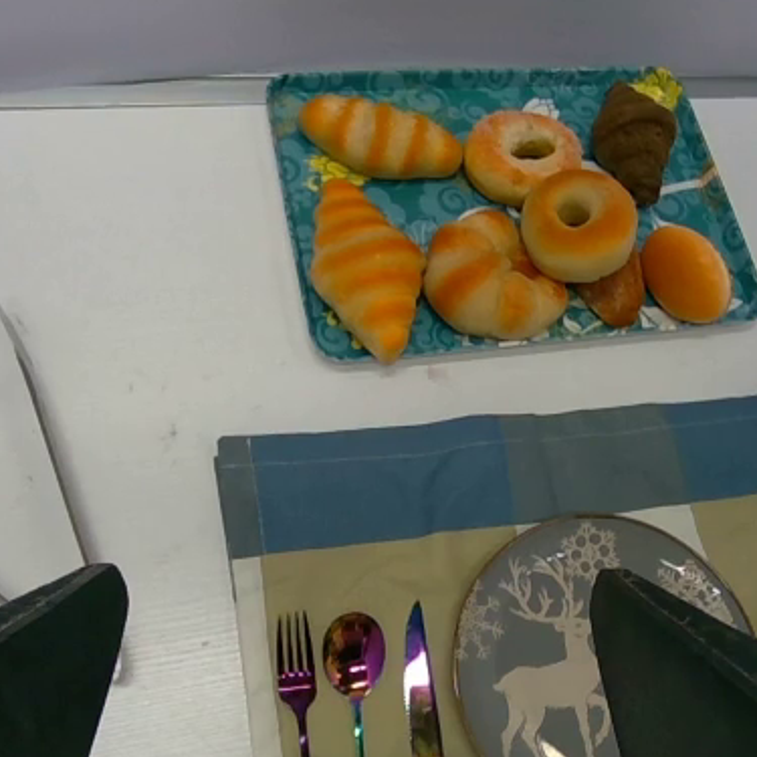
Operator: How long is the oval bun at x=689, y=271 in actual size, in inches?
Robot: My estimate is 3 in.
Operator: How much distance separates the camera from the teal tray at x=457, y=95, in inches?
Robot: Roughly 26 in from the viewpoint.
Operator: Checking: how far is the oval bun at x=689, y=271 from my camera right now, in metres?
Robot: The oval bun at x=689, y=271 sits about 0.60 m away.
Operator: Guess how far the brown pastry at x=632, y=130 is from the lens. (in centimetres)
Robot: The depth is 63 cm.
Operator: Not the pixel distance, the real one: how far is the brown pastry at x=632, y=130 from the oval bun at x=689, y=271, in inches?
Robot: About 5 in apart.
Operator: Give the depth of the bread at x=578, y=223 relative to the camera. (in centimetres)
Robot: The camera is 58 cm from the bread at x=578, y=223.
